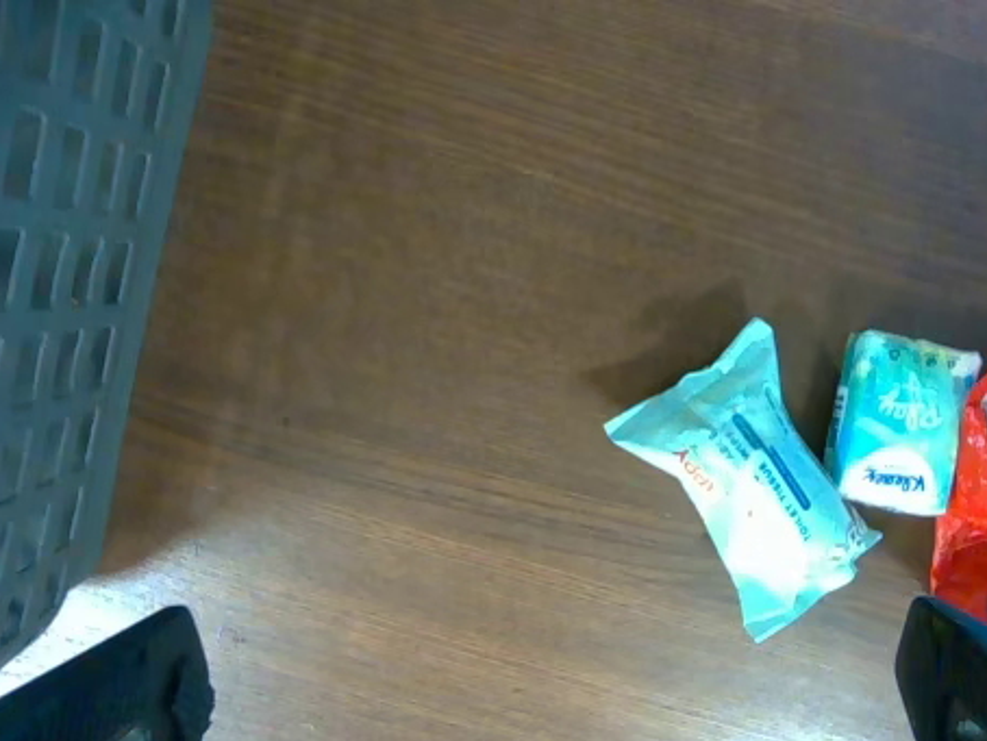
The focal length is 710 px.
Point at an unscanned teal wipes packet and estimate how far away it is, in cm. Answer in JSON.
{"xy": [711, 431], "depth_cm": 30.4}
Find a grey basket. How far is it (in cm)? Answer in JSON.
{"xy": [29, 96], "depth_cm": 21.8}
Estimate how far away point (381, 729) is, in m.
0.367
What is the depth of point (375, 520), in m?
0.354
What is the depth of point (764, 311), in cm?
33.7
